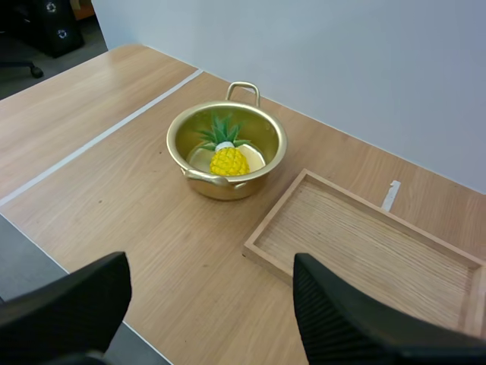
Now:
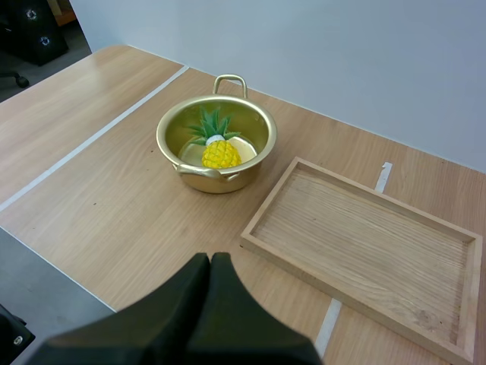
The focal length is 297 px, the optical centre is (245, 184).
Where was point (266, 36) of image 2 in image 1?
[282, 46]
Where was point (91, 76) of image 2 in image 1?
[105, 73]
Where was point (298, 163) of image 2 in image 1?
[306, 176]
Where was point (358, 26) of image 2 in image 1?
[376, 43]
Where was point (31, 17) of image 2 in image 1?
[50, 9]
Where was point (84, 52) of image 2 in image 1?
[100, 48]
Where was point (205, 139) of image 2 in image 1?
[214, 145]
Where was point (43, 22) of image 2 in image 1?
[62, 15]
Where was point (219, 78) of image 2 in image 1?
[233, 85]
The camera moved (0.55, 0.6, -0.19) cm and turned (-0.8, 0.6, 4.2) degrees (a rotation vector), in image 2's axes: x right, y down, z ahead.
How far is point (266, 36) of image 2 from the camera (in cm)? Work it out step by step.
Match in image 1: (282, 46)
Lens distortion: small
Corrected for the turn = (282, 46) rotated by (0.8, -0.6, -4.2) degrees = (269, 39)
Shift in x = 269 - 266 = 3 px, too small to triangulate
Depth ≈ 49.9 cm
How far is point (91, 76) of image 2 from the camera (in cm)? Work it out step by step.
Match in image 1: (105, 73)
Lens distortion: small
Corrected for the turn = (105, 73) rotated by (0.8, -0.6, -4.2) degrees = (92, 78)
Shift in y = 78 - 76 = 2 px, too small to triangulate
Depth ≈ 61.0 cm
